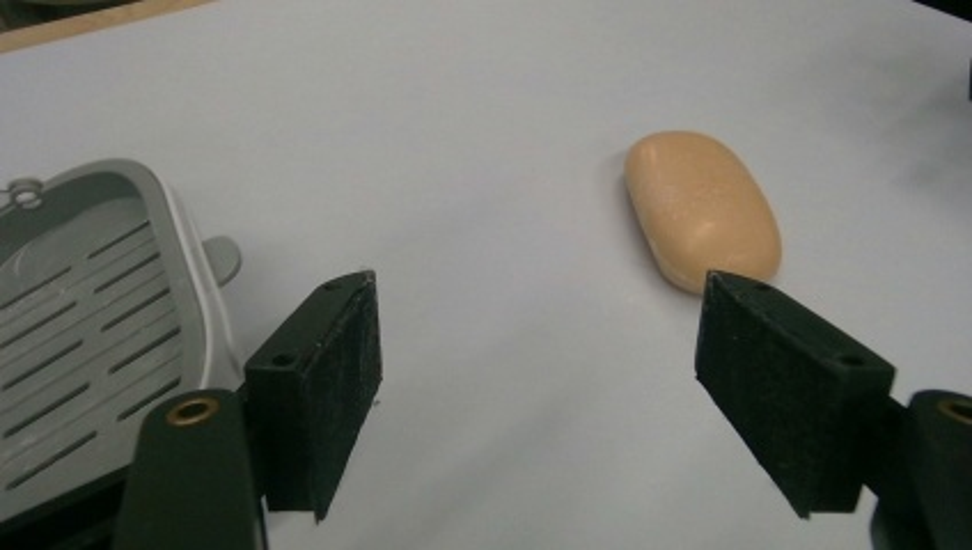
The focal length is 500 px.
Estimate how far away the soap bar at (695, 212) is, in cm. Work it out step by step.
Real size ≈ 5.6 cm
Endpoints: (640, 231), (762, 190)
Size in the image = sqrt((762 - 640)^2 + (231 - 190)^2) = 129 px
Distance from the camera = focal length * real size / size in the image = 500 * 5.6 / 129 = 21.7 cm
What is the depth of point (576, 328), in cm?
19.5
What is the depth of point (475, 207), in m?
0.232
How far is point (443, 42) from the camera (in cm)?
31.9
